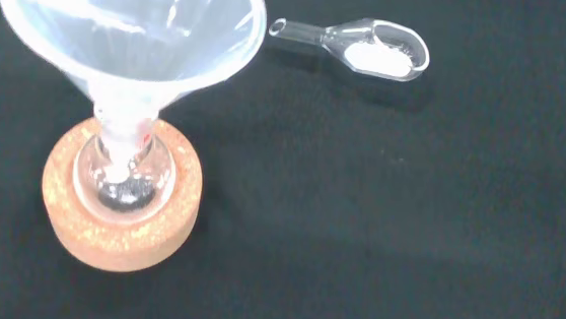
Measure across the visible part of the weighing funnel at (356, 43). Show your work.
Physical size ≈ 10.9 cm
Edges: (271, 26), (429, 59)
Size in pixels = √((429 − 271)² + (59 − 26)²) = 161 px
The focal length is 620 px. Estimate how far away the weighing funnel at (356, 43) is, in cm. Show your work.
Distance from the camera = focal length × physical size / size in pixels = 620 × 10.9 / 161 = 42.0 cm
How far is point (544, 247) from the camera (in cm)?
37.4
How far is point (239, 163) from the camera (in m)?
0.37
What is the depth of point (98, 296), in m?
0.32
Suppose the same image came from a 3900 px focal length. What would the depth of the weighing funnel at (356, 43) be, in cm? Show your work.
Distance from the camera = focal length × physical size / size in pixels = 3900 × 10.9 / 161 = 264.0 cm
